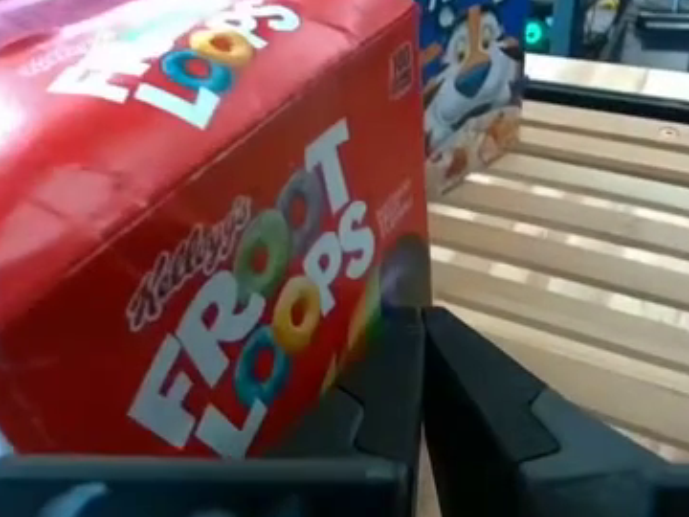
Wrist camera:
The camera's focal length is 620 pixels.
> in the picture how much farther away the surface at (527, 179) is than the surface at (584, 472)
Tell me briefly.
49.6 centimeters more distance.
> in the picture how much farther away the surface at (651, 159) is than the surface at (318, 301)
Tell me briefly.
45.3 centimeters more distance.
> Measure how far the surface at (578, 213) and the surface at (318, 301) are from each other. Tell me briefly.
Estimated: 45.2 centimeters.
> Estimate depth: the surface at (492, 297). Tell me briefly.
The depth is 44.2 centimeters.
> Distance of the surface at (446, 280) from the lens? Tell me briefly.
I'd estimate 46.0 centimeters.
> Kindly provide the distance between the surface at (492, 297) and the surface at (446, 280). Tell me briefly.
It's about 3.7 centimeters.
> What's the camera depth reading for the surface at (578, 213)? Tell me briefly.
I'd estimate 50.1 centimeters.
